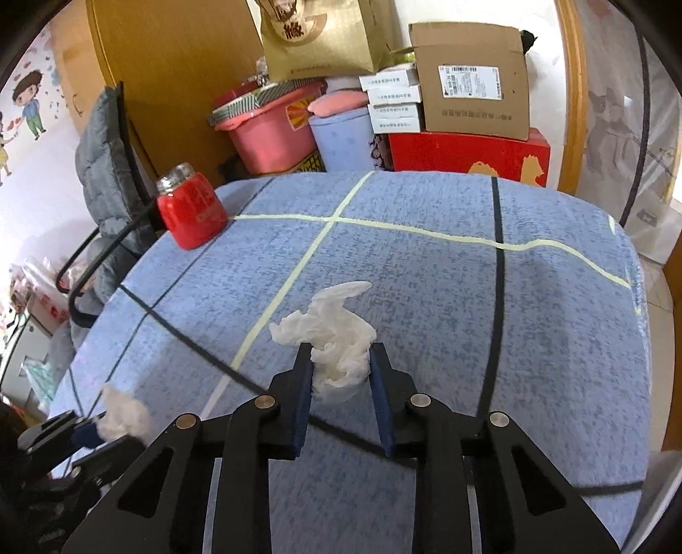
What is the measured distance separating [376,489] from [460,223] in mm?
207

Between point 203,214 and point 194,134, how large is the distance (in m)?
0.49

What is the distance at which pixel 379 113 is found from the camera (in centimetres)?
50.7

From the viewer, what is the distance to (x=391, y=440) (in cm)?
6.6

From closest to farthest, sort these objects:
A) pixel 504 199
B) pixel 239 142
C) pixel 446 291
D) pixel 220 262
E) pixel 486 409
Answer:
pixel 486 409 < pixel 446 291 < pixel 504 199 < pixel 220 262 < pixel 239 142

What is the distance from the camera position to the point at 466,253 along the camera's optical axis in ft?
0.60

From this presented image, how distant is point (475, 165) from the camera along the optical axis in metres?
0.49

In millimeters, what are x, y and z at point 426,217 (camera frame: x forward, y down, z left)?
(222, -63, -80)

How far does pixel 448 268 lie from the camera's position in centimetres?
17.7

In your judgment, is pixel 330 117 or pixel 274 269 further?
pixel 330 117

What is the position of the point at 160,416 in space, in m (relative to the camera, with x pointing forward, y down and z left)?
(0.149, 0.099, 0.136)

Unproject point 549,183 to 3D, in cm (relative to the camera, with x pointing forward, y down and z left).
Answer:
(53.3, -29.9, -61.1)

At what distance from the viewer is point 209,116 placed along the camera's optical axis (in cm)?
56.8

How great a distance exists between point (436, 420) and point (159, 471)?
8.1cm

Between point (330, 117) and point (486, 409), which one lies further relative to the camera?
point (330, 117)

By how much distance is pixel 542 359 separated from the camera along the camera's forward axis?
4.41 inches

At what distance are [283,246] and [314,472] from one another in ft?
0.64

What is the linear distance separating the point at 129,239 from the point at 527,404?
24.09 inches

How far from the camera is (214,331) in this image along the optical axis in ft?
0.64

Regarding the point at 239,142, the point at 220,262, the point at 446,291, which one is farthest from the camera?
the point at 239,142

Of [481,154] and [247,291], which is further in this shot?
[481,154]

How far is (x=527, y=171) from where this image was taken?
43.6 cm

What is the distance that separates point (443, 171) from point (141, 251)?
68.4cm
